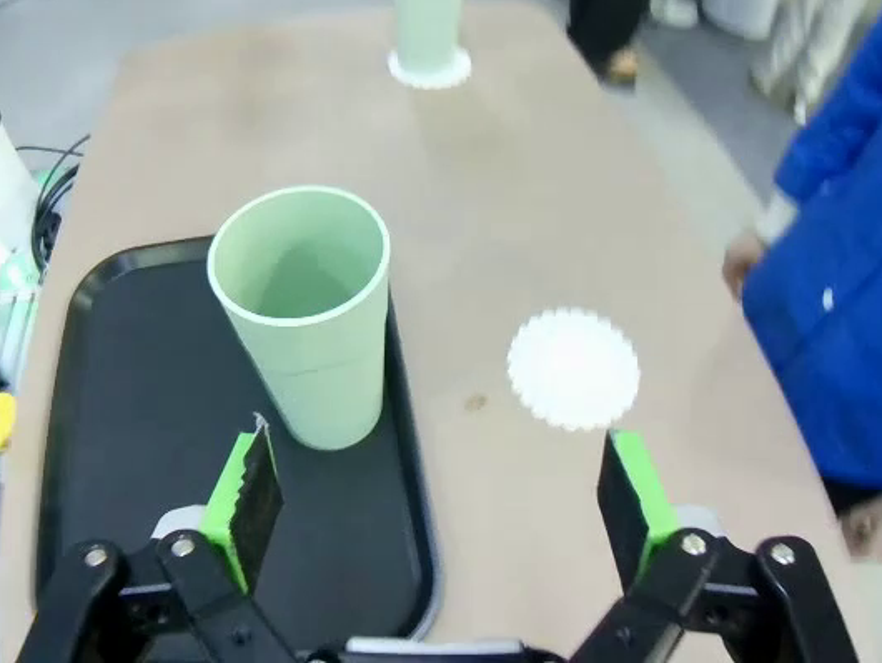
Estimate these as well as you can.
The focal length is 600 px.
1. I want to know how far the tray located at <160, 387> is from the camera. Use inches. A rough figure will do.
About 16 inches from the camera.
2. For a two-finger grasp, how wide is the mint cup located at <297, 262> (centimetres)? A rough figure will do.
About 7 centimetres.
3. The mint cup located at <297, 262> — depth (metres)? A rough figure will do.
Around 0.33 metres.
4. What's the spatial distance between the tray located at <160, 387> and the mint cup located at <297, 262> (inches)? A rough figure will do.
Around 6 inches, point to point.
